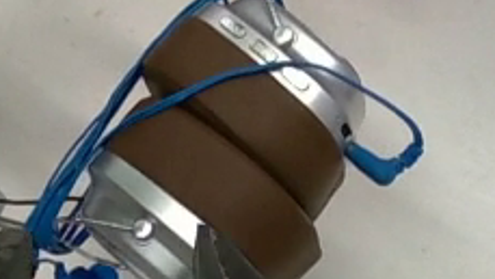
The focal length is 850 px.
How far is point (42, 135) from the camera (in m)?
0.47
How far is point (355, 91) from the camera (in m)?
0.27
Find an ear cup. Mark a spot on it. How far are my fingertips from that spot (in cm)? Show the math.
Where the fingertips would meet: at (109, 252), depth ≈ 14.9 cm
Ear cup: at (171, 145), depth ≈ 25.3 cm
Ahead = object depth - fingertip depth = 25.3 - 14.9 = 10.4 cm
Right of the fingertips ≈ 1.4 cm
Down from the fingertips ≈ -2.0 cm
Straight-line distance = √(ahead² + right² + down²) = √(10.4² + 1.4² + (-2.0)²) = 10.7 cm
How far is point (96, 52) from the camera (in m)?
0.48
